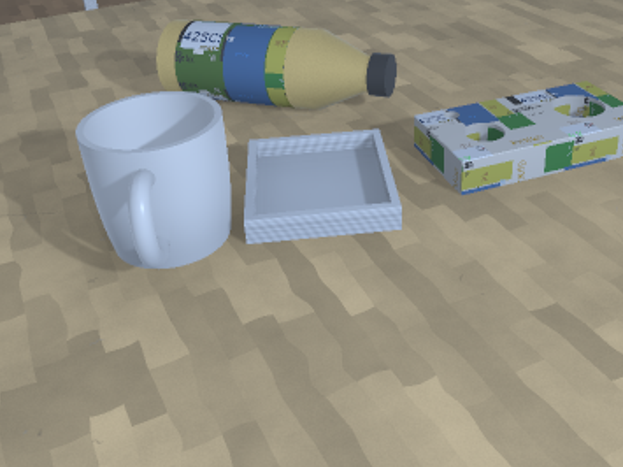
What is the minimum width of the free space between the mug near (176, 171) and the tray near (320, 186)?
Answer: Around 0.7 centimetres.
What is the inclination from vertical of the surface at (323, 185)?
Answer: Around 90 deg.
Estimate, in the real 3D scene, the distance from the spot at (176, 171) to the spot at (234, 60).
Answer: Around 18.2 centimetres.
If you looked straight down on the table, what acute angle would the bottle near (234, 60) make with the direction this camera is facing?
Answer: Around 65 deg.
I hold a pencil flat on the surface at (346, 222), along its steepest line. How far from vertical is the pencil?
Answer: Around 0 deg.
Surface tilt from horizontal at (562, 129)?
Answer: Around 1 deg.
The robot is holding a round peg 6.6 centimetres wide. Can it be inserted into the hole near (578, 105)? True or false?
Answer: False.
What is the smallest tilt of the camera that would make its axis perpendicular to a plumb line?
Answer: Around 34 deg.
